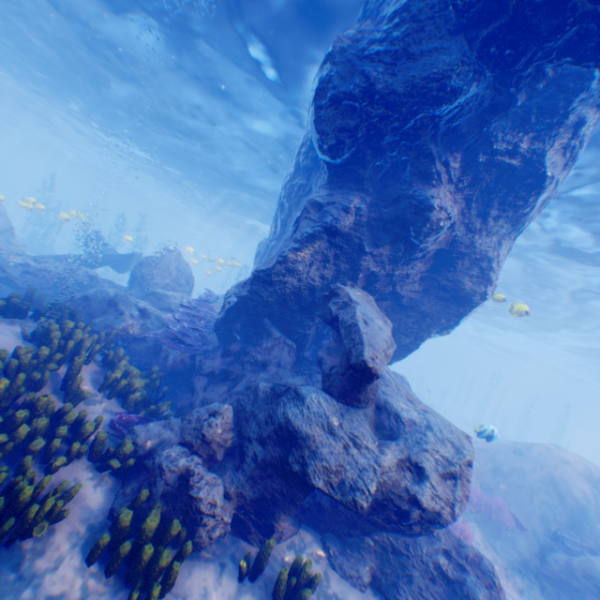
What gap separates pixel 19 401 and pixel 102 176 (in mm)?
51331

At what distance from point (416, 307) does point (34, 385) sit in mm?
9156

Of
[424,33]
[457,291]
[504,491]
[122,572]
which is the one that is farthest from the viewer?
[504,491]

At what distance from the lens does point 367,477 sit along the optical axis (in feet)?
15.5

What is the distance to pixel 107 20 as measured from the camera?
12664mm

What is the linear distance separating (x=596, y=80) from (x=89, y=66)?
881 inches

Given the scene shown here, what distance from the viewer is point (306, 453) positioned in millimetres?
4898

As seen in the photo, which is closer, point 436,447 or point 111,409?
point 436,447

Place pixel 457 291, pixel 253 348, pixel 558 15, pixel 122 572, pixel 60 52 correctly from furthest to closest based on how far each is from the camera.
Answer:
1. pixel 60 52
2. pixel 457 291
3. pixel 253 348
4. pixel 558 15
5. pixel 122 572

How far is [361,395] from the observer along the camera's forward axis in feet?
17.9

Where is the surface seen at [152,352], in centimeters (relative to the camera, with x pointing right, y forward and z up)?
(-453, 920, -160)

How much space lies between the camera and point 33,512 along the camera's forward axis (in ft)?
11.1

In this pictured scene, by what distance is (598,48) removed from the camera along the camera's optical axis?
4730 mm

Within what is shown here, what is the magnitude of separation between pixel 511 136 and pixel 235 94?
39.7ft

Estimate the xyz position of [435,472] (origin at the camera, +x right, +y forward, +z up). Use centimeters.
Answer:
(235, 520, -298)

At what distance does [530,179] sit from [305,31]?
816 centimetres

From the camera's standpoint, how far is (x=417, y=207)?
6902 mm

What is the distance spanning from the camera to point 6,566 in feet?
11.1

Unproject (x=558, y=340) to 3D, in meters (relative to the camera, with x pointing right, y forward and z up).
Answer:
(27.04, 31.41, -4.27)

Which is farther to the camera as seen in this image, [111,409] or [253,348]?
[253,348]

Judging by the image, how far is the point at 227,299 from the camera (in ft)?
27.5

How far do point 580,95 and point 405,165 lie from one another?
3632mm

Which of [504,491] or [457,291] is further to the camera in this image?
[504,491]
